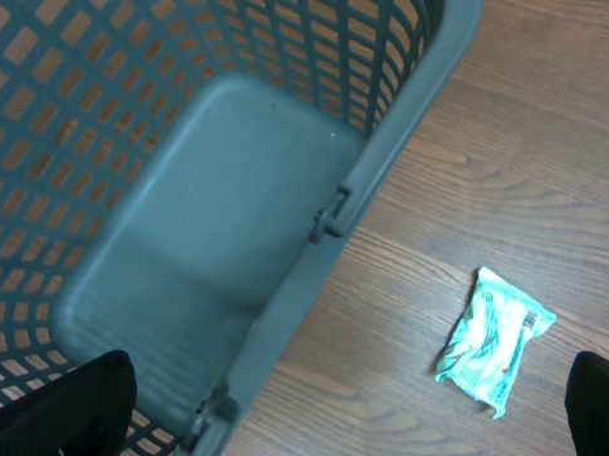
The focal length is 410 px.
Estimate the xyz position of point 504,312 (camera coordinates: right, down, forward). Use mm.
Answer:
(197, 83, 389)

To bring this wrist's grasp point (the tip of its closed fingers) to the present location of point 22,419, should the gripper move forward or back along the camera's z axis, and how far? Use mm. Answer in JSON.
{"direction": "back", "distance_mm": 26}

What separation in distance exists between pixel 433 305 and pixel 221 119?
1.046 ft

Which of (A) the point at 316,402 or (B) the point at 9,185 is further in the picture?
(A) the point at 316,402

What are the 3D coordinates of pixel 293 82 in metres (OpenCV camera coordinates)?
(-0.011, -0.154, 0.441)

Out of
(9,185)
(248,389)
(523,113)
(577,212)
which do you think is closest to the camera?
(248,389)

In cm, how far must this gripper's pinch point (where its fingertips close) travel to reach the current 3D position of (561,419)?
4.9

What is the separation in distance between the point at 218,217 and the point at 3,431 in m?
0.41

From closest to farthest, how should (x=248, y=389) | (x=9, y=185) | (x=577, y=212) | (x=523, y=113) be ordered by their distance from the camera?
(x=248, y=389) < (x=9, y=185) < (x=577, y=212) < (x=523, y=113)

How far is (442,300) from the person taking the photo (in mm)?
428

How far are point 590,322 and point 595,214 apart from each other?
0.380 feet

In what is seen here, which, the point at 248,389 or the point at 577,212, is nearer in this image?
the point at 248,389

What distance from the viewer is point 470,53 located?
1.567 feet

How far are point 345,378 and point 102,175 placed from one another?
0.32 metres

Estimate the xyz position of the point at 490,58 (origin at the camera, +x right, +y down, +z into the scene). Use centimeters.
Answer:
(22.2, -20.3, 47.2)

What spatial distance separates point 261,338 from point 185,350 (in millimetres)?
300

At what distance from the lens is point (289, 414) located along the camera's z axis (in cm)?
43.3

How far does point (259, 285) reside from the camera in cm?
44.7

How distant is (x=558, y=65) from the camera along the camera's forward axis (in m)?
0.46

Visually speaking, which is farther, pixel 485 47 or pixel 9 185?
pixel 485 47

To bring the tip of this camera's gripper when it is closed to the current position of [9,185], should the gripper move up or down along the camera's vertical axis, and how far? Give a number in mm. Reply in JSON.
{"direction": "up", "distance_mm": 69}

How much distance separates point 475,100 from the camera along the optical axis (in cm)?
46.5

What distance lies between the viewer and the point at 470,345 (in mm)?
394

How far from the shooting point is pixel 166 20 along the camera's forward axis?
1.274 ft

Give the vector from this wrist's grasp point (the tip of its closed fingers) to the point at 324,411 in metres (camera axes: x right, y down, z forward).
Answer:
(0.013, 0.157, 0.333)

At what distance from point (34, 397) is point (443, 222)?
1.383 ft

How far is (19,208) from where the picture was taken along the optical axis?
1.228 ft
